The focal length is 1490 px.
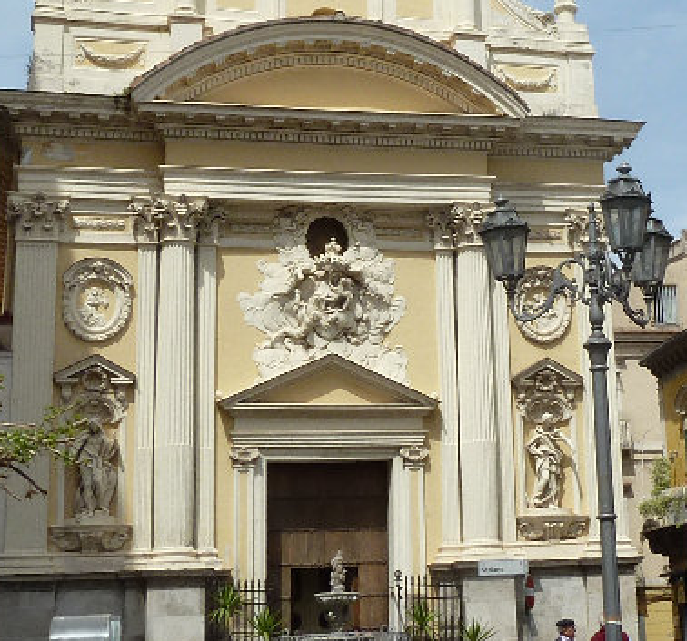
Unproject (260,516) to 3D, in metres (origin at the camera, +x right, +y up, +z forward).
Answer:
(-1.37, -3.24, 24.68)

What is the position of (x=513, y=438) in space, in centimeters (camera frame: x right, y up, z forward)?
(292, -203, 2572)

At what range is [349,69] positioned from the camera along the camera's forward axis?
25.9 metres

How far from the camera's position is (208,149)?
25.3 m

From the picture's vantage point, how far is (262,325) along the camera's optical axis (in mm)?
25361

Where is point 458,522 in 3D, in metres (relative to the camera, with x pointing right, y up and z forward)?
(1.93, -3.38, 25.10)

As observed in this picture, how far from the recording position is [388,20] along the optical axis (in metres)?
26.9

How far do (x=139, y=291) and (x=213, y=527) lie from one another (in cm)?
416

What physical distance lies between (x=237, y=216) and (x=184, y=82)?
2468 millimetres

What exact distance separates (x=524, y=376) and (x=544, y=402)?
58 centimetres

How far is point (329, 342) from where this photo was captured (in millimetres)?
25472

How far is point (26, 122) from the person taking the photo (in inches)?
983

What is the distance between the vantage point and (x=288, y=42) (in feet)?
83.1

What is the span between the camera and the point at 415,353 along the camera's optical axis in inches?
1018

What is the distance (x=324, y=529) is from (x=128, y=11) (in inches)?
381

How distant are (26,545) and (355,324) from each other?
661cm

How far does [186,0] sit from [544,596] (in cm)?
1191

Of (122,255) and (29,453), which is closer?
(29,453)

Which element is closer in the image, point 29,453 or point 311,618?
point 29,453

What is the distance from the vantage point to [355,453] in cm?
2519
